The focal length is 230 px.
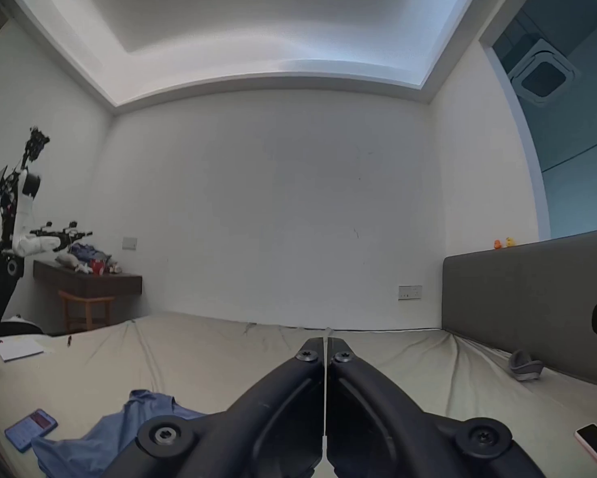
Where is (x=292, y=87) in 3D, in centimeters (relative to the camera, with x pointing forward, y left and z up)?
(172.1, 8.2, 130.8)

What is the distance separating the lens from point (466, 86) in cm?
104.6

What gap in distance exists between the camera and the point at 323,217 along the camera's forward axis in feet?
5.074

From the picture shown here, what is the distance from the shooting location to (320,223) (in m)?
1.542

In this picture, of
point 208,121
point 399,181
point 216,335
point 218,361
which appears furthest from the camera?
point 208,121

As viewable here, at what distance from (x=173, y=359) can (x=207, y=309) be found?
76.9 centimetres

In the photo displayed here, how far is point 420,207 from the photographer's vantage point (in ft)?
4.963

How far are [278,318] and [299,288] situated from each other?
0.816 feet

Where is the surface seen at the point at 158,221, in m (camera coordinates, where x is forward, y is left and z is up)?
(1.628, 1.112, 0.139)

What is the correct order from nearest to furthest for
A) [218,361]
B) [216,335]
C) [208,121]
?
[218,361] < [216,335] < [208,121]

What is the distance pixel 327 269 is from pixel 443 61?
1.770 metres

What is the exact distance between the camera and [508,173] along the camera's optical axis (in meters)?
0.796

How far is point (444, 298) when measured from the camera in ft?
4.390

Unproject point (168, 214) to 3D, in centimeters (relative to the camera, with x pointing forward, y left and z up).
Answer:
(162.8, 102.3, 19.0)

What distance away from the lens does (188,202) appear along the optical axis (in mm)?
1626

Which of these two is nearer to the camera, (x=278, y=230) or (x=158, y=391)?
(x=158, y=391)

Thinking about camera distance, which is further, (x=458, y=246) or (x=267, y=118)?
(x=267, y=118)

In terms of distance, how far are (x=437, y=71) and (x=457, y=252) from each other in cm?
139.9

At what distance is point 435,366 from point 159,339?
124.7 centimetres

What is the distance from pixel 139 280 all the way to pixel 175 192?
0.755 m

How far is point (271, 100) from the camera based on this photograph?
1.721 m

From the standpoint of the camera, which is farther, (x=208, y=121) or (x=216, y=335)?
(x=208, y=121)

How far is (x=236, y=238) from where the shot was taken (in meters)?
1.562
